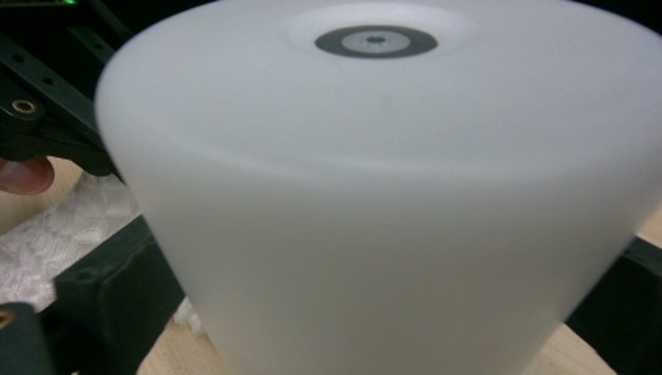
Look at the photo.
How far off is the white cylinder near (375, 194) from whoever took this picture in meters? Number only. 0.029
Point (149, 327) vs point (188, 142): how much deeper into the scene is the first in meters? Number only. 0.031
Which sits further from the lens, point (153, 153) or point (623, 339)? point (623, 339)
